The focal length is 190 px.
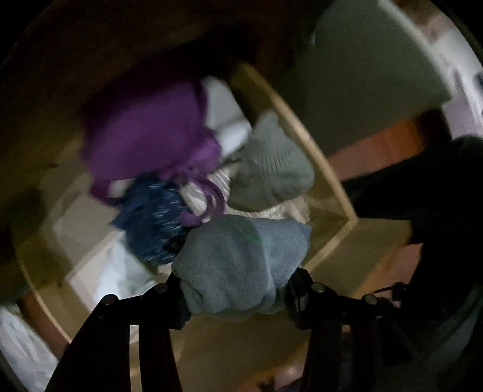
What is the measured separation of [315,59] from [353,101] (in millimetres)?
69

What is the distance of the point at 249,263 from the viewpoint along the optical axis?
2.98 inches

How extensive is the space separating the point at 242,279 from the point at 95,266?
0.179 m

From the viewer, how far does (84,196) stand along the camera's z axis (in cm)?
15.1

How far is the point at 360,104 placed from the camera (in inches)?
6.08

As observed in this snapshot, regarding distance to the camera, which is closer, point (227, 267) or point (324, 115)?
point (227, 267)

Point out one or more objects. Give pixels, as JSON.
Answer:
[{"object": "open wooden drawer", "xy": [329, 172]}, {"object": "purple garment", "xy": [148, 136]}]

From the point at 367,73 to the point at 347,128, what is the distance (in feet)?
0.278

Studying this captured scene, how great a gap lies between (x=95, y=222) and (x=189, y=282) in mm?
153

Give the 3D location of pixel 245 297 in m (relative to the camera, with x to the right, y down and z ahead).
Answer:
(0.002, 0.040, 0.074)

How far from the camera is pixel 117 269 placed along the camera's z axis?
15.4 cm

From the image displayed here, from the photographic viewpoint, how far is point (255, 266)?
0.075 meters

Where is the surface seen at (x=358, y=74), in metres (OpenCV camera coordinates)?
(0.123, -0.136, 0.127)

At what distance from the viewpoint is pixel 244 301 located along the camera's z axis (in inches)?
2.94

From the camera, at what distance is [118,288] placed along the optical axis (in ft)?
0.496

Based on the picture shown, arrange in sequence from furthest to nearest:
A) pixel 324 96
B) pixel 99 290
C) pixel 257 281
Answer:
pixel 324 96, pixel 99 290, pixel 257 281

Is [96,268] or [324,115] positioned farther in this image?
[324,115]

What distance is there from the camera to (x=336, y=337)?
4.7 cm
